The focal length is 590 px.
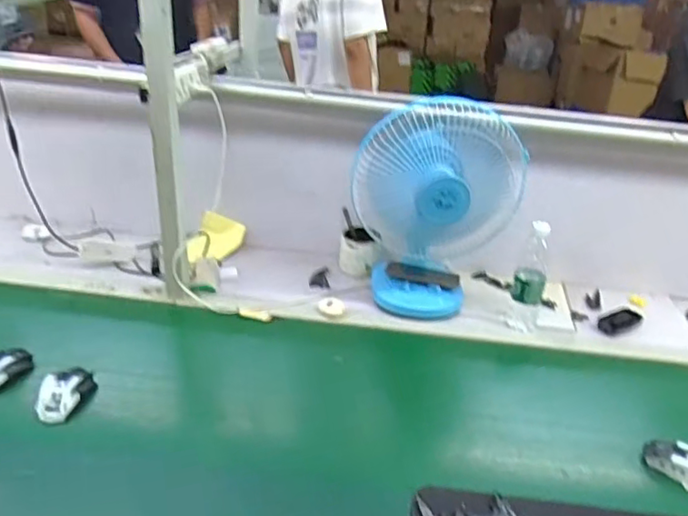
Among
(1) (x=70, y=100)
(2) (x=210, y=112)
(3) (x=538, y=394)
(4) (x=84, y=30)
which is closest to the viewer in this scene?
(3) (x=538, y=394)

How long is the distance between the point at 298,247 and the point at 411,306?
35.7 cm

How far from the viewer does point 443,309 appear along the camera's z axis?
123.7cm

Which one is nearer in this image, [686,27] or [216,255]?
[216,255]

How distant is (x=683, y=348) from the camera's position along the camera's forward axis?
1194 mm

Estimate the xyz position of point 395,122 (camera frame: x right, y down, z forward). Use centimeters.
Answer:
(9.5, -24.8, 107.9)

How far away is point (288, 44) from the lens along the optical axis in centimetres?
225.9

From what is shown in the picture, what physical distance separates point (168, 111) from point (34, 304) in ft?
1.810

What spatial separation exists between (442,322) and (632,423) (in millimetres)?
402

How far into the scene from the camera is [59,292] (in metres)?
1.288

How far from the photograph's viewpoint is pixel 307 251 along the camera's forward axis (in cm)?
145.0

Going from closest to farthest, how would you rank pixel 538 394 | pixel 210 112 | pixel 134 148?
pixel 538 394
pixel 210 112
pixel 134 148

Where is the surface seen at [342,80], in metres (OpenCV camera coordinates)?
(-0.005, -0.631, 2.112)

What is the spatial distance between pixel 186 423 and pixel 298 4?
62.09 inches

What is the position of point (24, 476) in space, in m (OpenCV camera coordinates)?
(-0.449, 0.308, 0.860)

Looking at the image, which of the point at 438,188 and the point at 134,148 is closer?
the point at 438,188

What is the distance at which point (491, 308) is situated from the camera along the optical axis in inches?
49.42

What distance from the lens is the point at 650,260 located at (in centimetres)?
143.6

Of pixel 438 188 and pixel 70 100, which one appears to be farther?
pixel 70 100

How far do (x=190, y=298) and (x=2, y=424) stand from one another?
1.298 feet

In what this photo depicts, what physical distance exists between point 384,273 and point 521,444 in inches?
18.72

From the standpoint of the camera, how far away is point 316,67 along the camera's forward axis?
215.8 cm

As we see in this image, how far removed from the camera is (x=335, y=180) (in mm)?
1385
